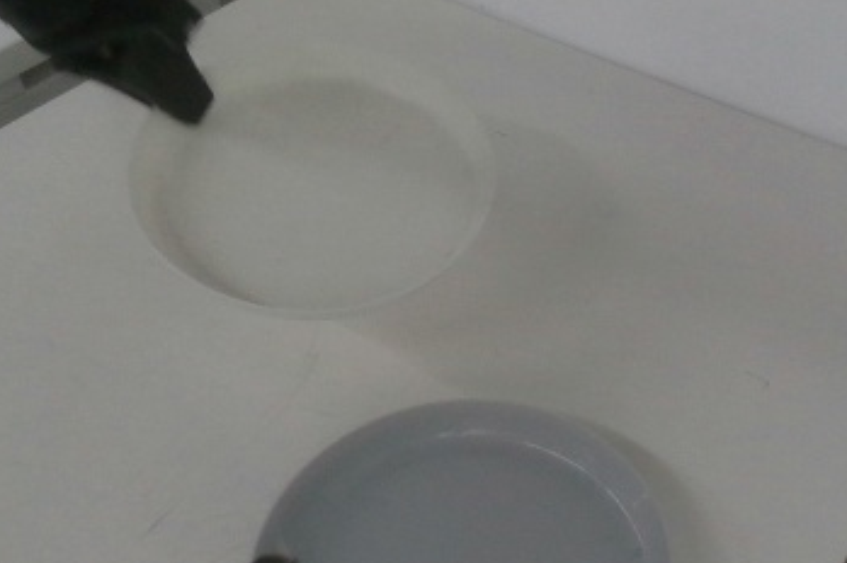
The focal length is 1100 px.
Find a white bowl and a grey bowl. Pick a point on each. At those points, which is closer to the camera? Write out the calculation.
White bowl: at (323, 190), depth ≈ 59.8 cm
Grey bowl: at (467, 518), depth ≈ 51.6 cm
Comparison: 51.6 < 59.8
Closer: grey bowl
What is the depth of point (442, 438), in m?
0.548
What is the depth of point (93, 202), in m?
0.700
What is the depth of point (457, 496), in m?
0.525
